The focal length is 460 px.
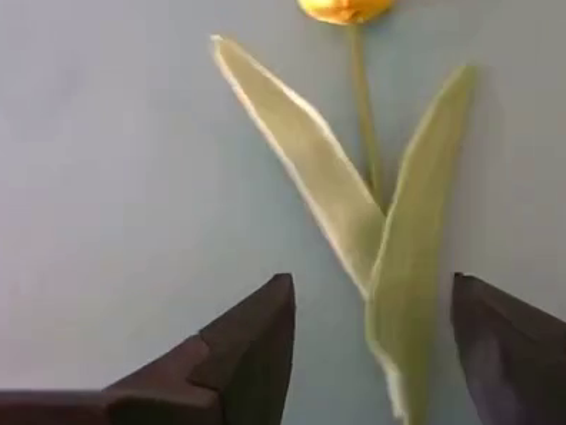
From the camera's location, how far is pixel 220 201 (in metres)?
0.150

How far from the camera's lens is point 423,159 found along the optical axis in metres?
0.130

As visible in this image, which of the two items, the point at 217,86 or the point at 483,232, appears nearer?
the point at 483,232

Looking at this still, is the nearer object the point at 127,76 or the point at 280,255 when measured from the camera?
the point at 280,255

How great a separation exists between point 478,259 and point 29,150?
163mm

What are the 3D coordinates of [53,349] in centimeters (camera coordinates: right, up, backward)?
(-7.0, -4.2, -15.0)

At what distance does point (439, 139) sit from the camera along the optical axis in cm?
13.1

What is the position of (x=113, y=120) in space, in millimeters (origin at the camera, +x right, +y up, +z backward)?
(-61, 33, -176)

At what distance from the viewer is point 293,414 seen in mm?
121

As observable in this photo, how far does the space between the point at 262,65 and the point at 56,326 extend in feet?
0.357

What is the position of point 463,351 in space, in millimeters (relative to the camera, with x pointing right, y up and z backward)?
(38, -29, -93)

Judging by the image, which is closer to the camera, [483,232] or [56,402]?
[56,402]

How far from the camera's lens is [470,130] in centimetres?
13.3

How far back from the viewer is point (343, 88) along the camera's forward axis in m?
0.151

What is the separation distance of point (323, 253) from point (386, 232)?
2.0cm

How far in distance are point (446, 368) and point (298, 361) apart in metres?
0.039

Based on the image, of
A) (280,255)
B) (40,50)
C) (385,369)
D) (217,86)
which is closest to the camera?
(385,369)

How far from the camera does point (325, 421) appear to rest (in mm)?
118

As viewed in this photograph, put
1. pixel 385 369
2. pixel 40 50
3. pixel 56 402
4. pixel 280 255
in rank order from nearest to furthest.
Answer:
pixel 56 402 < pixel 385 369 < pixel 280 255 < pixel 40 50

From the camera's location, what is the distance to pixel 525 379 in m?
0.069

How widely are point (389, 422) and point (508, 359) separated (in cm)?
4.9

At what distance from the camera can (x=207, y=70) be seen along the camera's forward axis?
171 millimetres

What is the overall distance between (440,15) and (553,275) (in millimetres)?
92
